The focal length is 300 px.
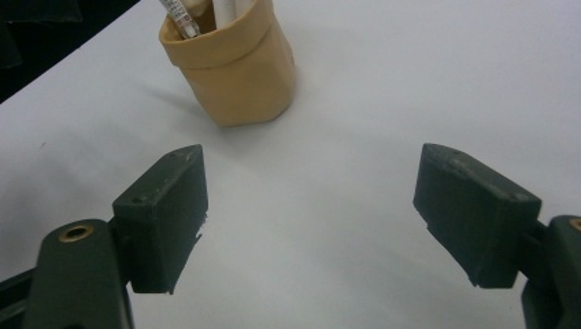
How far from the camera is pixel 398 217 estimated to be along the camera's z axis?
0.15 metres

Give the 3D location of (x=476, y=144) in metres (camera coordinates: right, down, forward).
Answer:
(0.102, -0.011, 0.163)

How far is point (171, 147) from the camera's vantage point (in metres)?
0.23

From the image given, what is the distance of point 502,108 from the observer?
171 mm

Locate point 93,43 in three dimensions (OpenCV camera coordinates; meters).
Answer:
(-0.264, -0.163, 0.398)

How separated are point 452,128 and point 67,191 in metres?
0.28

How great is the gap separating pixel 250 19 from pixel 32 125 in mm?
298

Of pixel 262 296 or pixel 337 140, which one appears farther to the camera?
pixel 337 140

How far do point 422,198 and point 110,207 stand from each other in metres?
0.21

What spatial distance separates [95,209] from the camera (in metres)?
0.22

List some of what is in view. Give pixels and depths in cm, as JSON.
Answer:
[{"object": "cup", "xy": [232, 69], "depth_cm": 17.4}]

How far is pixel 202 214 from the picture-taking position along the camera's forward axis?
9.6cm

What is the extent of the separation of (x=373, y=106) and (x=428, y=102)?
0.111 ft

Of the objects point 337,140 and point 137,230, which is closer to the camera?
point 137,230

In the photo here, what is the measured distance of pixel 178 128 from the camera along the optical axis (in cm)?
24.3

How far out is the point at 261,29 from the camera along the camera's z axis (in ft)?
0.56

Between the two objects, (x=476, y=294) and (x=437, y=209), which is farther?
(x=476, y=294)

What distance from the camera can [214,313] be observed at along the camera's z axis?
0.490ft
